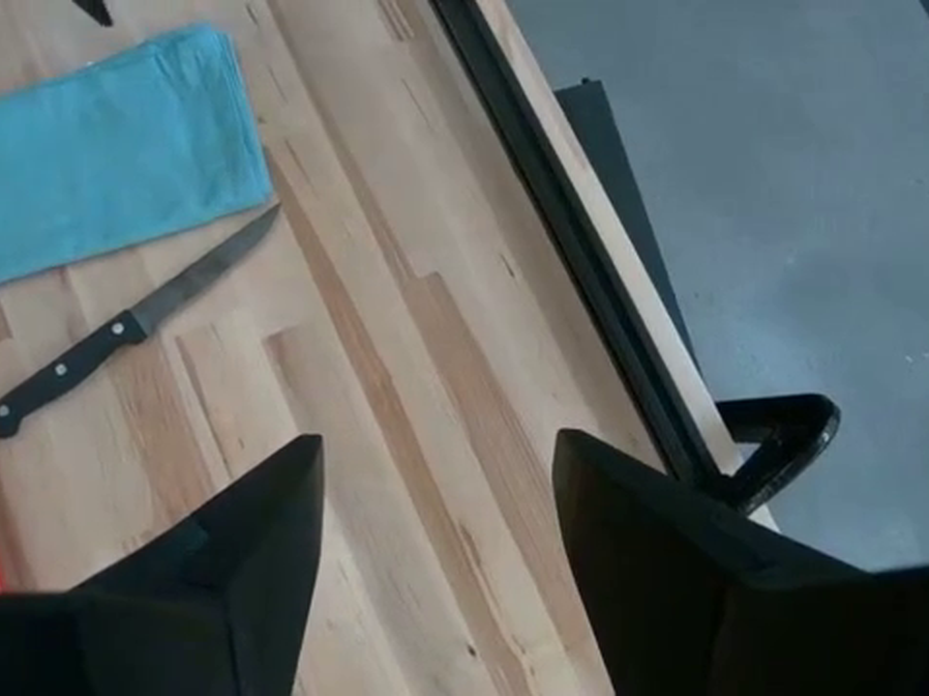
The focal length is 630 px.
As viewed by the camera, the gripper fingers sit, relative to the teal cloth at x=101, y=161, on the right.
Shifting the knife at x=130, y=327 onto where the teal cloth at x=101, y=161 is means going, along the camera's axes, 2.5 cm to the left, 10.2 cm up and 1.8 cm forward.
